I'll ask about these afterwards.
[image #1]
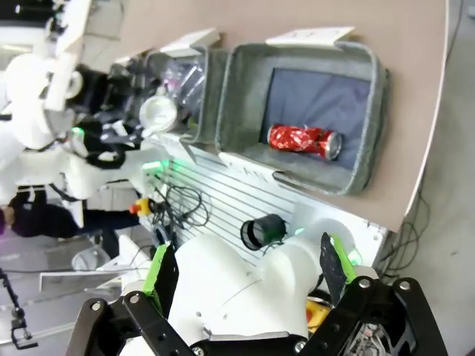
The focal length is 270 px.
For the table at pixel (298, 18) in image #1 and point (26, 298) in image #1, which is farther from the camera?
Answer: point (26, 298) in image #1
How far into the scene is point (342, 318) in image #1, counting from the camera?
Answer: 7.3 centimetres
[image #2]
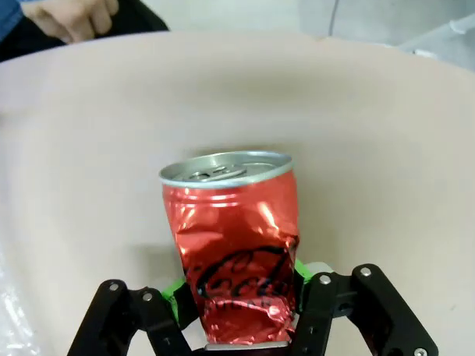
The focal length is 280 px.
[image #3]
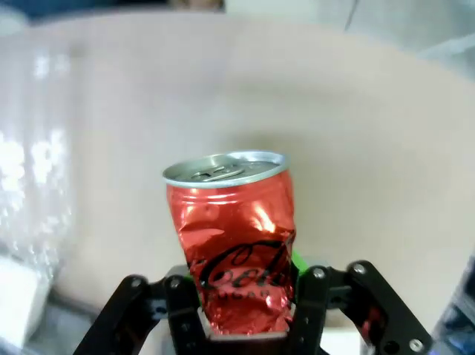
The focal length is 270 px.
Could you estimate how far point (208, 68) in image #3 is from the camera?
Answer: 20.4 centimetres
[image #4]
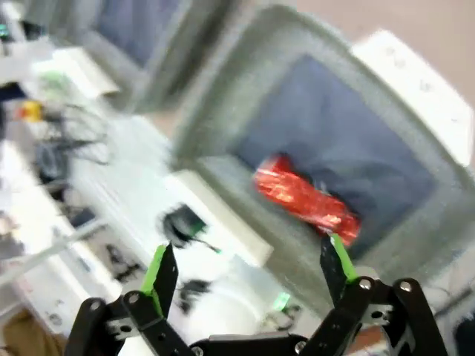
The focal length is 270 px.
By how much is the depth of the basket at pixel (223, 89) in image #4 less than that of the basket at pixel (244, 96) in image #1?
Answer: 27.3 centimetres
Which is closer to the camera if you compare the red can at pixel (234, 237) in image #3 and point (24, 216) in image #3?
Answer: the red can at pixel (234, 237) in image #3
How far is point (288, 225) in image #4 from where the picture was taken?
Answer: 33.5 centimetres
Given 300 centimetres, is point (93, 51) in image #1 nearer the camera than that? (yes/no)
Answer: yes
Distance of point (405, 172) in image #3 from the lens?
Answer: 21.5 centimetres
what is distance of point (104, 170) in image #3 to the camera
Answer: 22.4 centimetres
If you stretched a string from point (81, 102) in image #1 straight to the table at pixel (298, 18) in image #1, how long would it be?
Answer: 44.2 centimetres
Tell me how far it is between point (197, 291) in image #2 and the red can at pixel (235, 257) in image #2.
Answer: 2.1 centimetres
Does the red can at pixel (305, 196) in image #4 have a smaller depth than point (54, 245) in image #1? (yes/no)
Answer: yes
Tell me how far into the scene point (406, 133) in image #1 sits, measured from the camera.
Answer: 36.8 centimetres
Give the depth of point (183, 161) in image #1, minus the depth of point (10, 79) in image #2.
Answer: 87.5 centimetres
